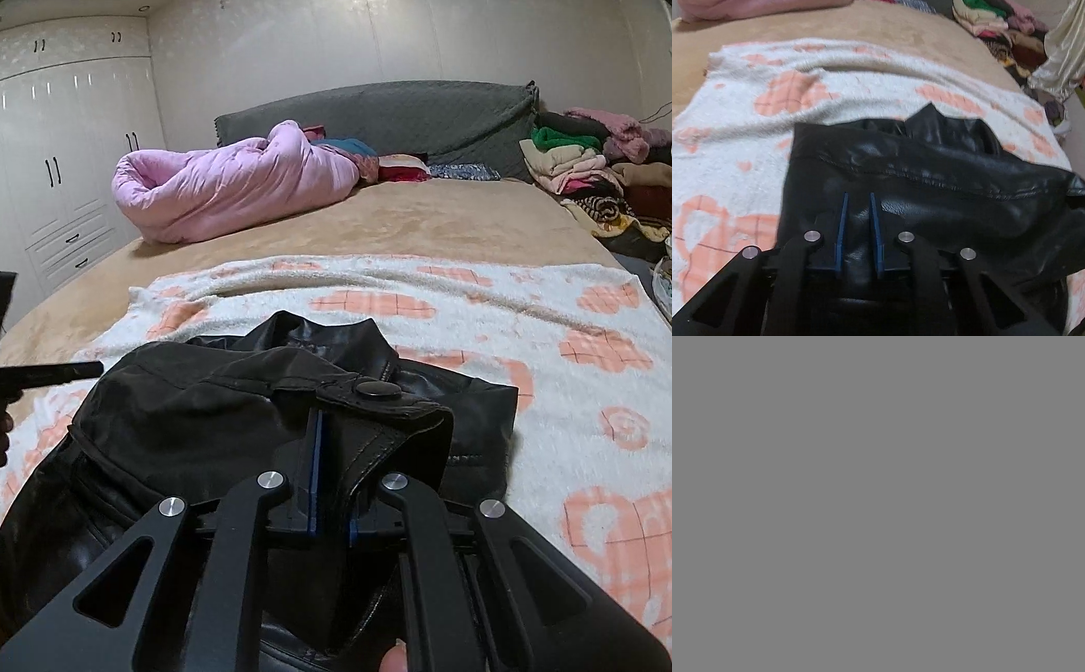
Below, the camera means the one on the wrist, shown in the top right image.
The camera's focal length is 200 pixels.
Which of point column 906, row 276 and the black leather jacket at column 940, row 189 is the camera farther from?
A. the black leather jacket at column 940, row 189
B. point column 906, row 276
A
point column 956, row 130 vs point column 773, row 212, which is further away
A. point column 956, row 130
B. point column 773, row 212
A
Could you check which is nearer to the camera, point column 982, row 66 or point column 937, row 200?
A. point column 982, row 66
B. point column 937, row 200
B
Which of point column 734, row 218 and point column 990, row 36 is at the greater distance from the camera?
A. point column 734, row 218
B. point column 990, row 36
B
